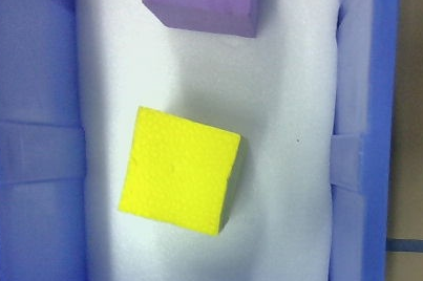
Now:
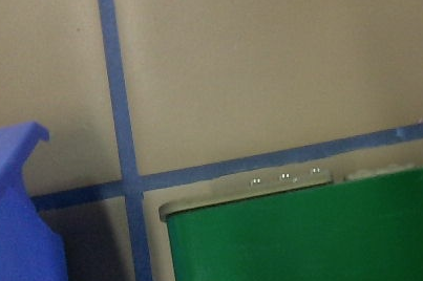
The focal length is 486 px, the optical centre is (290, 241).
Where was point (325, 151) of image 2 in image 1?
out of view
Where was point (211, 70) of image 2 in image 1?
out of view
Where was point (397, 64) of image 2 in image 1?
out of view
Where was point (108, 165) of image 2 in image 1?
out of view
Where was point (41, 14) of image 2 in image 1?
out of view
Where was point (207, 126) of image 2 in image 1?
out of view
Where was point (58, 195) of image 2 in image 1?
out of view
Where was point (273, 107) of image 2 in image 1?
out of view
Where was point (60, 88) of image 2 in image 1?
out of view
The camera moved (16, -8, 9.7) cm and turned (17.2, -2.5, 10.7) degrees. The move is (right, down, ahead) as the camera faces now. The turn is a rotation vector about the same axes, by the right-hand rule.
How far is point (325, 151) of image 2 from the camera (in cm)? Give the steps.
Same point in image 1: out of view, so can't triangulate
Depth by eye: about 29.3 cm
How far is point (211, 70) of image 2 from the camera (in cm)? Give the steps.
Same point in image 1: out of view, so can't triangulate
Depth by eye: about 30.3 cm
